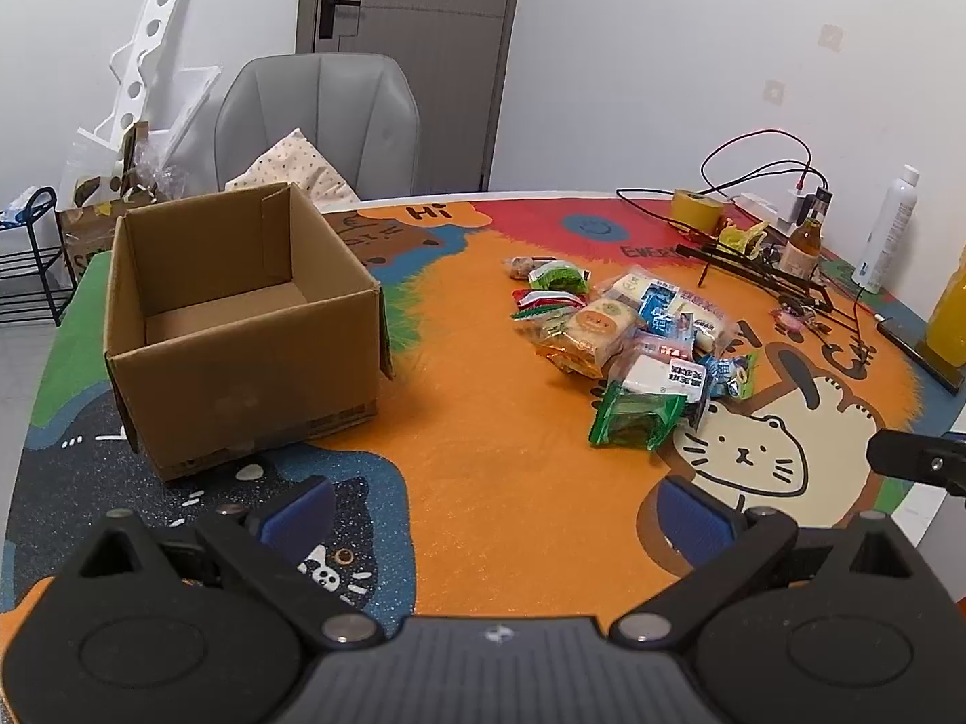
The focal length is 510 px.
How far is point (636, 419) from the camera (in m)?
0.330
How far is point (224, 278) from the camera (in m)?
0.400
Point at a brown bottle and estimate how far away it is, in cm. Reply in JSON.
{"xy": [801, 250], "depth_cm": 61.9}
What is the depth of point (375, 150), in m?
1.070
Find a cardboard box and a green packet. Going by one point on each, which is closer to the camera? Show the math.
Cardboard box: pixel (244, 333), depth: about 23.3 cm
Green packet: pixel (628, 419), depth: about 33.2 cm
Compare the depths: 23.3 < 33.2
Answer: cardboard box
